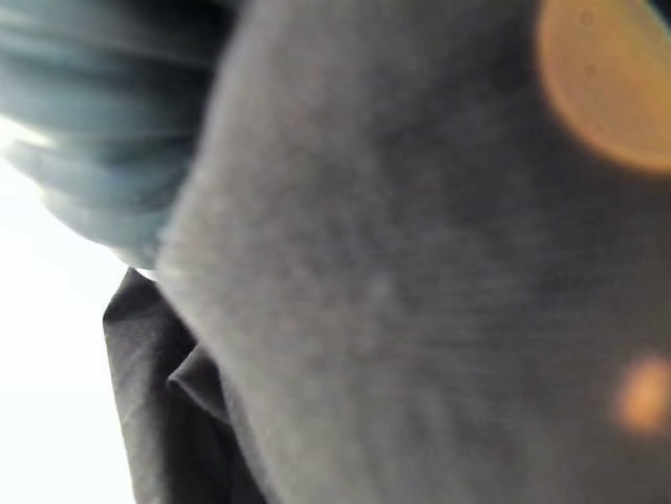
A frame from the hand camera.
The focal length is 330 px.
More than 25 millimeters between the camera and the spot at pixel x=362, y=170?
Yes.
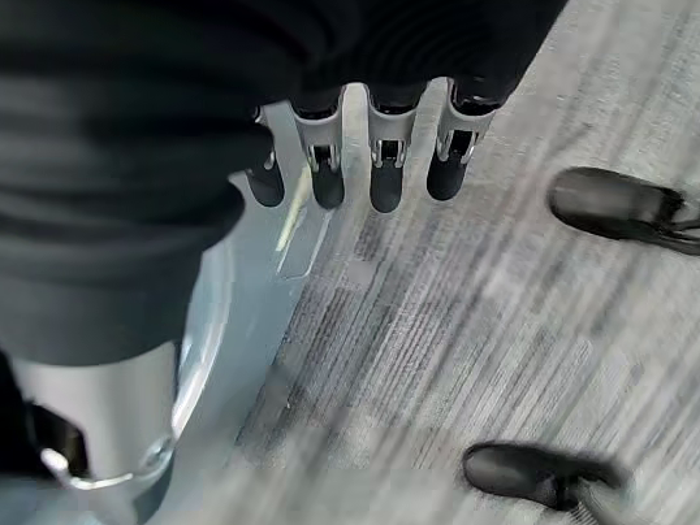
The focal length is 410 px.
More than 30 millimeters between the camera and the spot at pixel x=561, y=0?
Yes.
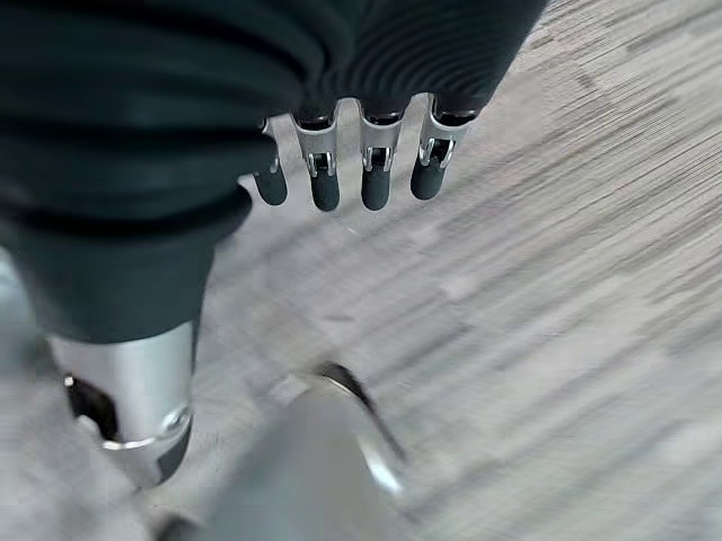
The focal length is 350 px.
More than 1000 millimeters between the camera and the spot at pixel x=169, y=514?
No.
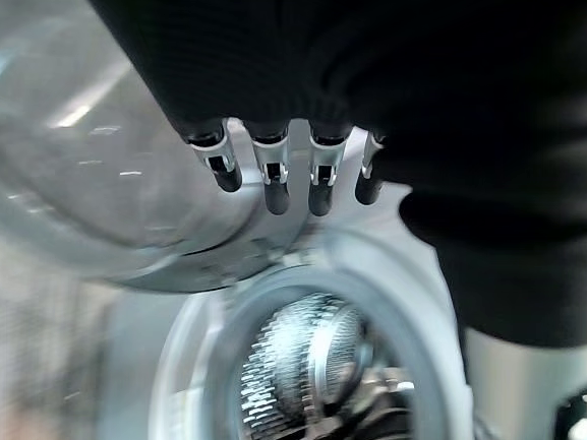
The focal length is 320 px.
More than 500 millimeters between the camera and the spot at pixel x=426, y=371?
No.
